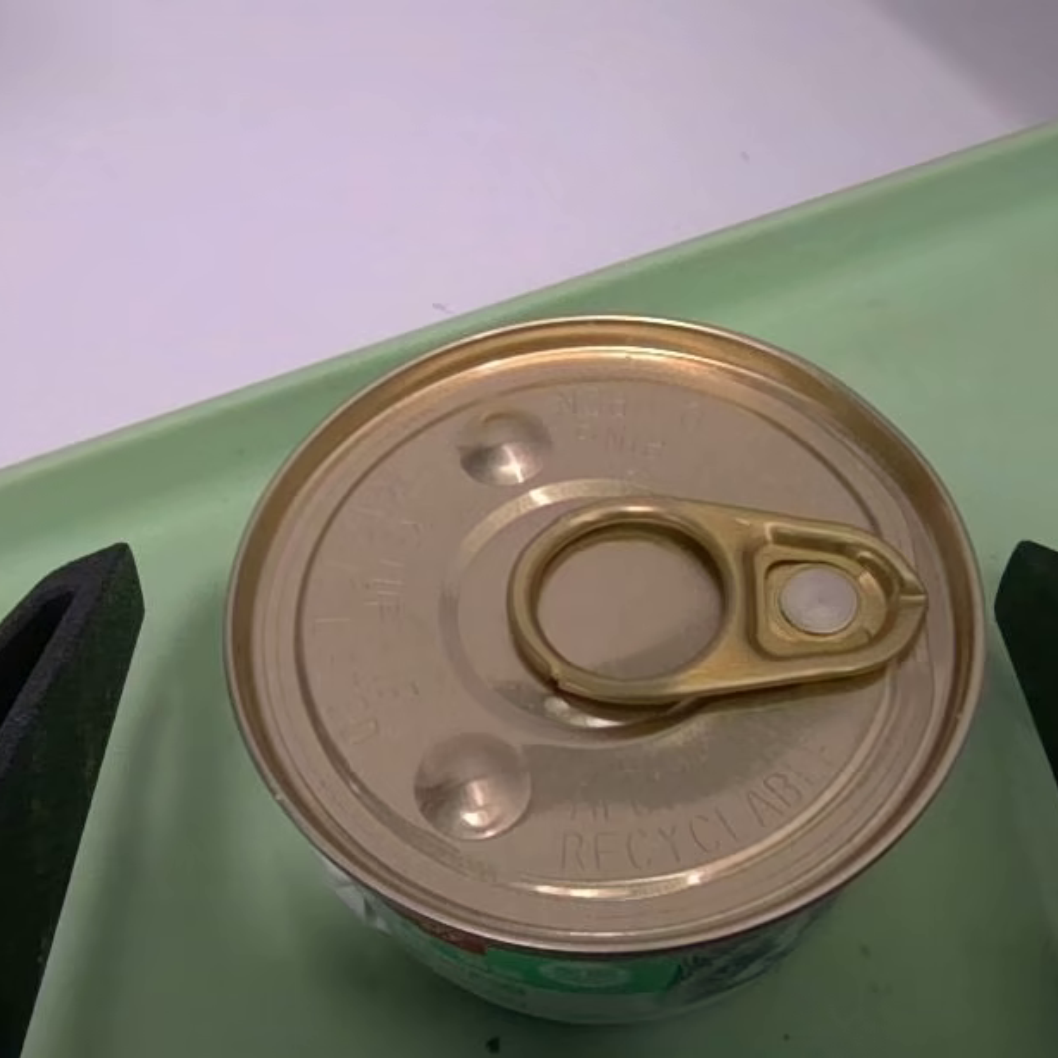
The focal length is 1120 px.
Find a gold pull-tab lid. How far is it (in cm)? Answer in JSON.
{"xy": [824, 600], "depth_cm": 9.8}
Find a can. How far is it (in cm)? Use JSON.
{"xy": [602, 622], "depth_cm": 10.1}
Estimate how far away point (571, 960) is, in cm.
8.7
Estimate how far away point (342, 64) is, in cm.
22.0
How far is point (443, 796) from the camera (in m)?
0.09
